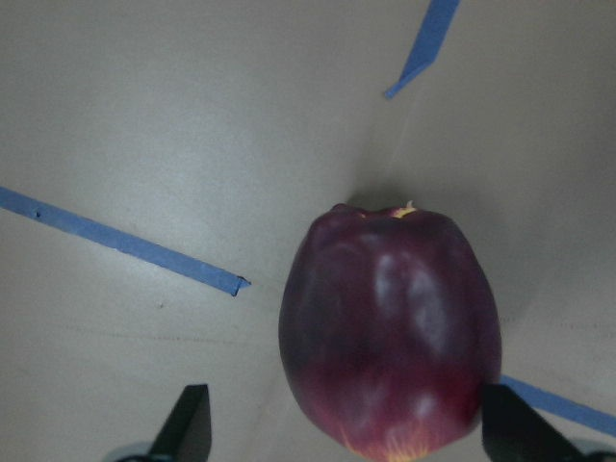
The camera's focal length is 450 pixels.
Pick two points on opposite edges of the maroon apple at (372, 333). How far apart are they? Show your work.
Physical span ≈ 7.7 cm
Edge pixels: (278, 329), (500, 339)
Span in the image = √((500 - 278)² + (339 - 329)²) = 222 px
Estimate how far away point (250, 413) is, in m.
0.225
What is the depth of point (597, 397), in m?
0.201
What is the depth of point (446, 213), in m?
0.185
